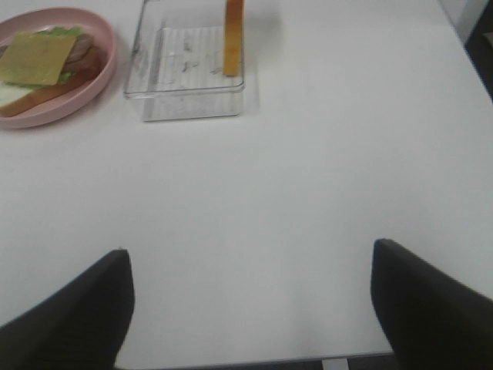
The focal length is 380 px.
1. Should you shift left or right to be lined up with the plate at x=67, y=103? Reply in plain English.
In this image, the plate at x=67, y=103 sits on the gripper's left.
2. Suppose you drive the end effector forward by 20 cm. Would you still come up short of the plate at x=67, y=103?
yep
